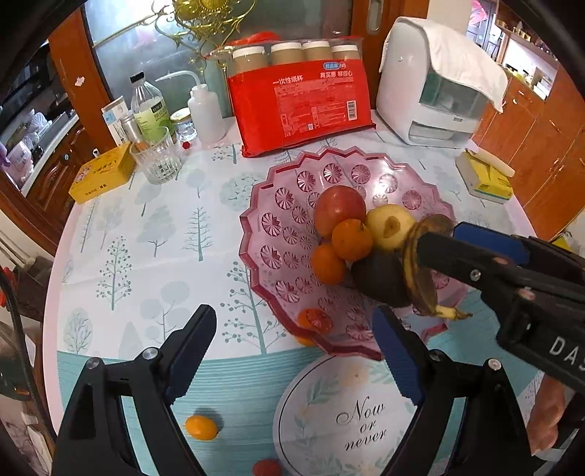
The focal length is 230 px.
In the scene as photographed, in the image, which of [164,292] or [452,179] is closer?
[164,292]

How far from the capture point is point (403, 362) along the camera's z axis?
2.92 inches

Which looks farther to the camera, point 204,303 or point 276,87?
point 276,87

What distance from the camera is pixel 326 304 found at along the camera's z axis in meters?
0.237

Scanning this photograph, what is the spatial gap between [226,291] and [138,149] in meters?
0.406

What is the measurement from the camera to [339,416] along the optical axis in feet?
0.652

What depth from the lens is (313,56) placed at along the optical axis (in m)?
0.293

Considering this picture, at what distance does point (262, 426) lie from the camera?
0.636ft

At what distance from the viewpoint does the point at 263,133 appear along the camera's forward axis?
13.48 inches

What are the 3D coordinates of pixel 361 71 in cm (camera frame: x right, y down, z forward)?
(13.9, -34.8, 32.6)

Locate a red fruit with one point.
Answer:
(267, 469)

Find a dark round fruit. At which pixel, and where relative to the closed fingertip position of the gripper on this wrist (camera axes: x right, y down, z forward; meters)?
[380, 282], offset (0.094, 0.001, 0.090)

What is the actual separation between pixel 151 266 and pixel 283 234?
202mm

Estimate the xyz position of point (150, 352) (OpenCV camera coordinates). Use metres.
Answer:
(-0.056, 0.041, 0.069)

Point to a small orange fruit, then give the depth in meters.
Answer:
(200,427), 0.169 meters

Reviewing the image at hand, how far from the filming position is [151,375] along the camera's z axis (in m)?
0.058

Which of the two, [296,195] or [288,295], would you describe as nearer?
[288,295]

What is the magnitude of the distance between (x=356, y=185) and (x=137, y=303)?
0.363 meters

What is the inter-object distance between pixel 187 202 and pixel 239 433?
34.5cm

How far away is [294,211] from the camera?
0.292m

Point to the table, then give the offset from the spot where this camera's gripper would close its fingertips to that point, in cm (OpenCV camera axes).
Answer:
[146,234], offset (-23.5, -5.7, 18.2)
